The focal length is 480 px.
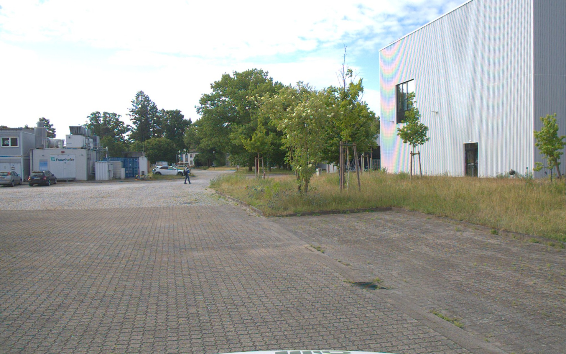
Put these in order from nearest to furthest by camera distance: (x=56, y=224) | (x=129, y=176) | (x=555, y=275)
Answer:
1. (x=555, y=275)
2. (x=56, y=224)
3. (x=129, y=176)

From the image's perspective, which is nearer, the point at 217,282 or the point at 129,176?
the point at 217,282

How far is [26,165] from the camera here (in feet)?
178

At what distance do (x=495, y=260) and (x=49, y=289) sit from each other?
690 cm

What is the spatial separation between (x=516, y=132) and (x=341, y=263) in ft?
104

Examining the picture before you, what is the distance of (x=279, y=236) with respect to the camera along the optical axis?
1113cm

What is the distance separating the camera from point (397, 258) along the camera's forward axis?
8.35 m

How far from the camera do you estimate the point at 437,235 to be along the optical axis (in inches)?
417

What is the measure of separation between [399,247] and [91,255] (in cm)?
589

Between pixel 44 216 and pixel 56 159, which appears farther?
pixel 56 159

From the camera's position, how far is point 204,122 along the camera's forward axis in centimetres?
7969

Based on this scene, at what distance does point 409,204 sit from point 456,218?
111 inches

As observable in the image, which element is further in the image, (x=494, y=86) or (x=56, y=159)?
(x=56, y=159)

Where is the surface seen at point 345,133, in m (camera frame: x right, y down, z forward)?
(2.15, -1.42, 17.60)

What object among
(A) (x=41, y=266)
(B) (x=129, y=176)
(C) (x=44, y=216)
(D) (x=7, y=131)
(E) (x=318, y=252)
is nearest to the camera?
(A) (x=41, y=266)

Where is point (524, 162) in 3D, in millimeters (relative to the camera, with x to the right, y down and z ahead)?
(17148, -761, 34493)

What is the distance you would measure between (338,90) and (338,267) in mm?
10953

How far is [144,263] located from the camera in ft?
26.9

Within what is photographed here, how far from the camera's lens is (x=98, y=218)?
15.2 meters

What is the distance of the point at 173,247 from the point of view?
32.3 feet

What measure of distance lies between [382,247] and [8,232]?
928 cm

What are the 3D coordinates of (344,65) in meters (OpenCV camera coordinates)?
(2.14, -3.87, 17.84)

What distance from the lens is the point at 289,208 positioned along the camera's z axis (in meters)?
15.5
